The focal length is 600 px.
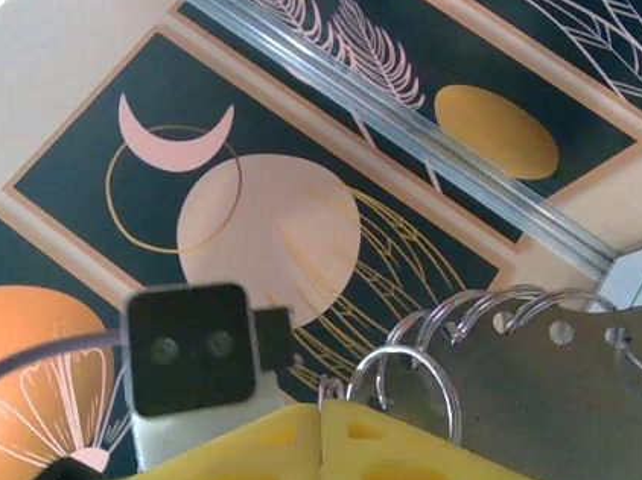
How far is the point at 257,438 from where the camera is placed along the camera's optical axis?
3.11 inches

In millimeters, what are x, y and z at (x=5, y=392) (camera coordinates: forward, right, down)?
(751, -397, 192)

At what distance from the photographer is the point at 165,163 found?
2.739 ft

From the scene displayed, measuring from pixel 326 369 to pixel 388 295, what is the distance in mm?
131

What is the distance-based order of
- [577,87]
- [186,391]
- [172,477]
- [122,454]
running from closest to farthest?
1. [172,477]
2. [186,391]
3. [577,87]
4. [122,454]

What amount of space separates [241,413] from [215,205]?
2.150 feet

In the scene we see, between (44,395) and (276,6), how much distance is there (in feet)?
1.977

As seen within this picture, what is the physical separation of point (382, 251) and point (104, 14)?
1.765 ft

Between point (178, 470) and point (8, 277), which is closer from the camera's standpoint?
point (178, 470)

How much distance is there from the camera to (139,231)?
81.1 cm

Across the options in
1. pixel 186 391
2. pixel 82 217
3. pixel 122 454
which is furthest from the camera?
pixel 82 217

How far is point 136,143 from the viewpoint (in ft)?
2.742

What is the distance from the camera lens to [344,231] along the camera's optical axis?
0.839m

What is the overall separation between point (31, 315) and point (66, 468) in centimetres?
58.2

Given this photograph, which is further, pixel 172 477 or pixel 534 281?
pixel 534 281

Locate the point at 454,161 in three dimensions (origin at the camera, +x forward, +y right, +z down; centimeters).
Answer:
(85.0, 18.8, -11.1)

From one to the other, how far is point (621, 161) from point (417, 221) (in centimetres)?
27.5

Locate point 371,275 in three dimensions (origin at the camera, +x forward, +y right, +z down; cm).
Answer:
(82.9, 6.9, 4.8)

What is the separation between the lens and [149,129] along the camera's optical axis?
0.842 meters

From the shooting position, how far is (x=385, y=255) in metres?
0.836

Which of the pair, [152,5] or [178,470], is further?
[152,5]

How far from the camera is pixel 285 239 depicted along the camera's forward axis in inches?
32.64

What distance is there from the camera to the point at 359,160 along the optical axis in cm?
86.1
